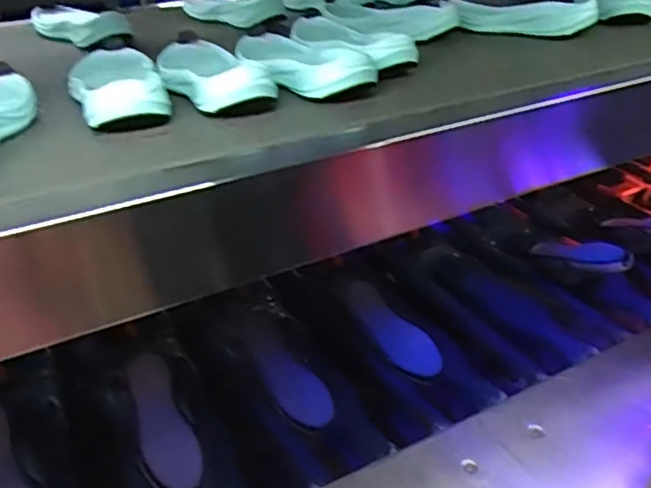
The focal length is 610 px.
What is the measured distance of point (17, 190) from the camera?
50.2 centimetres

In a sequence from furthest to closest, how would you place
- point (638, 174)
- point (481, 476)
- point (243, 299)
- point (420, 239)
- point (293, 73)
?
point (638, 174)
point (420, 239)
point (243, 299)
point (481, 476)
point (293, 73)

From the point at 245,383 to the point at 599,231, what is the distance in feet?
2.69

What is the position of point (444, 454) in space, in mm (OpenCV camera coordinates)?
(147, 259, 747)

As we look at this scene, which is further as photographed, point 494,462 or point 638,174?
point 638,174

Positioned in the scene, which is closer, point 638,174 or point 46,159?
point 46,159

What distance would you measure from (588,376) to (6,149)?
770 mm

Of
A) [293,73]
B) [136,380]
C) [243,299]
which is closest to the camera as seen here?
[293,73]

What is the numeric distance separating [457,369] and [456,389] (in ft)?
0.12

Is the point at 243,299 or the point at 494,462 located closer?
the point at 494,462

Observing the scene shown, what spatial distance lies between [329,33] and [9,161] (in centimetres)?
43.4

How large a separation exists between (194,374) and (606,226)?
87.7 cm

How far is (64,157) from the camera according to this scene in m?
0.54

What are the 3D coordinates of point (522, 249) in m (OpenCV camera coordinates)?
(0.403, 0.011, 1.238)

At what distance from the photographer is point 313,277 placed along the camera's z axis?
41.40 inches

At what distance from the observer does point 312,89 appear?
1.945 feet

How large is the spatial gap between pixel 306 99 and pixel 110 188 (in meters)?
0.21

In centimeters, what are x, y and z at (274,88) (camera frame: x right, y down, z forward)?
(-5.0, -15.1, 58.8)

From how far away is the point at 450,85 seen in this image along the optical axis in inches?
32.65

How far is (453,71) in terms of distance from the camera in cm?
82.9

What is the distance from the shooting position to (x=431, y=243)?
1.20m

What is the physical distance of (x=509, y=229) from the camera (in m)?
1.26

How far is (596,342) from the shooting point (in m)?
1.07
